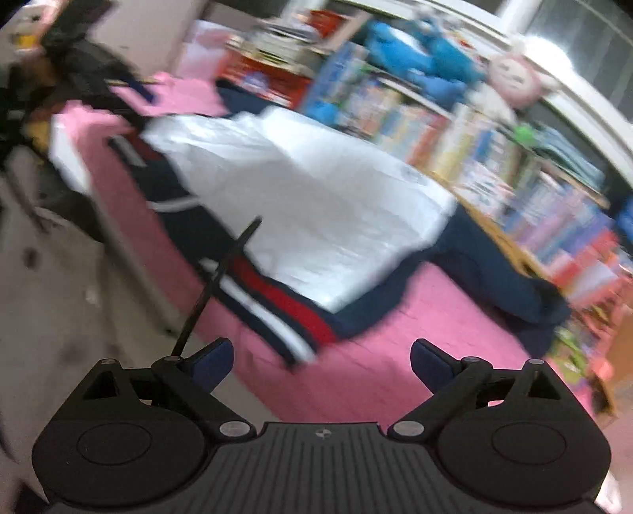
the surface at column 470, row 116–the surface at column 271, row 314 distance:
70 cm
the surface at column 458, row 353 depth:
33 cm
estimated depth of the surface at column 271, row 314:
24 cm
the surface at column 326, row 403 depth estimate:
20 cm
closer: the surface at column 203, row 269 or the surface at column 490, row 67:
the surface at column 203, row 269
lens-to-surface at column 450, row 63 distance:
55 cm
